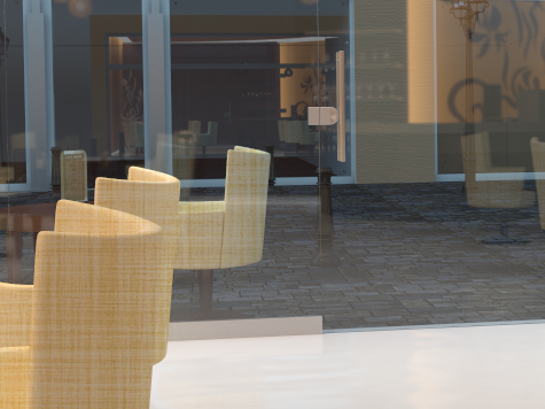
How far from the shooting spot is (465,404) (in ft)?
13.8

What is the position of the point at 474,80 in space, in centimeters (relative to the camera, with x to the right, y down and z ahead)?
(113, -69, 560)

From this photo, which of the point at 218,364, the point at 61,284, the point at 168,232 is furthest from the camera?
the point at 218,364

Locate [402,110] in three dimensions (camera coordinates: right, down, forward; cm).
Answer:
(72, -52, 559)

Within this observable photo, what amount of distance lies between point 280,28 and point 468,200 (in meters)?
1.42

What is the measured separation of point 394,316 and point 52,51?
2.34 meters

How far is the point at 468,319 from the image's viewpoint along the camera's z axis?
5.71 meters

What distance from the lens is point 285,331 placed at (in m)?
5.64

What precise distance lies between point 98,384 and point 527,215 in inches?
164

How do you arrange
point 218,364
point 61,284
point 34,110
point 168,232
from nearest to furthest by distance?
point 61,284, point 168,232, point 218,364, point 34,110

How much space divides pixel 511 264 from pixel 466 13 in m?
1.44

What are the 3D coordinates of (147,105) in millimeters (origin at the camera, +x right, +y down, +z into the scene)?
(-663, -532, 5494)

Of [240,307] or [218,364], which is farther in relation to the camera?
[240,307]

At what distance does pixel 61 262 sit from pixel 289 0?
154 inches

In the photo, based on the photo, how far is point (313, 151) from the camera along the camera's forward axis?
557 centimetres

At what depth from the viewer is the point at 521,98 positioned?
221 inches

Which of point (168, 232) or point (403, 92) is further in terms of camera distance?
point (403, 92)

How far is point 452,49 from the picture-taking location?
18.3 feet

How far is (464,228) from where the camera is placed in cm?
567

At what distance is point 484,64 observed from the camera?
560 centimetres

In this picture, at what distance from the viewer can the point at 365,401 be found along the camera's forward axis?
4326 mm

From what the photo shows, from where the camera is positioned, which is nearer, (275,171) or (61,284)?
(61,284)

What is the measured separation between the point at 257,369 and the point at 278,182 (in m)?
1.11
